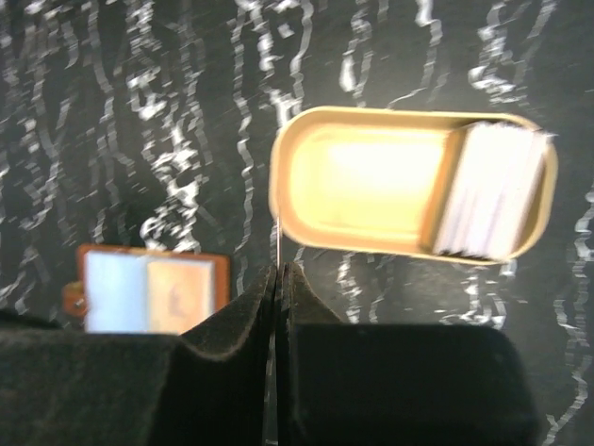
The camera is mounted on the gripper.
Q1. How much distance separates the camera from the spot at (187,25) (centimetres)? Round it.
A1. 32 centimetres.

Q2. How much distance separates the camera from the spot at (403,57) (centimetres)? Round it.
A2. 29 centimetres.

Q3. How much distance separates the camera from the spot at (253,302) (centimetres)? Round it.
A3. 10 centimetres.

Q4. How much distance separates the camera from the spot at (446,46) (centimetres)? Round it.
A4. 28 centimetres.

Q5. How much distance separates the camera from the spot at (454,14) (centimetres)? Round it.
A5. 28 centimetres.

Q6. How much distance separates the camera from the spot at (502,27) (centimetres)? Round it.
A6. 27 centimetres.

